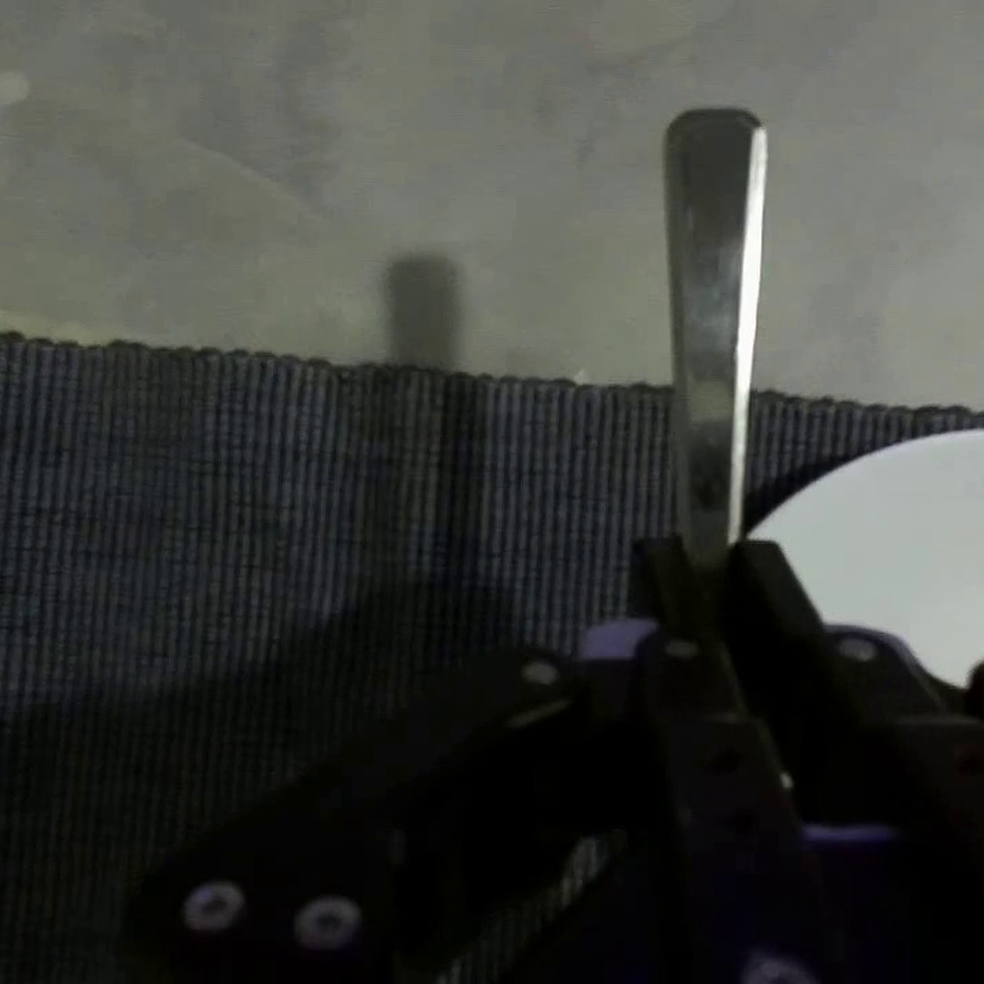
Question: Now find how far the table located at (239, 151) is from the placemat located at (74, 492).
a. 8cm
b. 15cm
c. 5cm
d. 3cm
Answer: a

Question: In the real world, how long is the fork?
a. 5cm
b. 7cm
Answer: b

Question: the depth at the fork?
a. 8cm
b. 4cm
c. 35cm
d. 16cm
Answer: d

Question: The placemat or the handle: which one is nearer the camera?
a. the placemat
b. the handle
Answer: b

